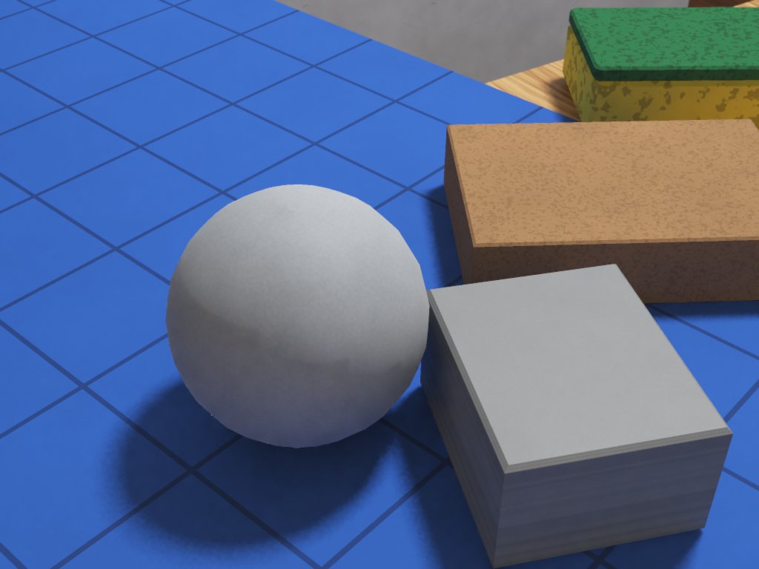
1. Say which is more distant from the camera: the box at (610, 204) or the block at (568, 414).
The box is the farther one.
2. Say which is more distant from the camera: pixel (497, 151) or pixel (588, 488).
Pixel (497, 151) is the farther one.
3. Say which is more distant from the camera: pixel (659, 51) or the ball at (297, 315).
Pixel (659, 51) is the farther one.
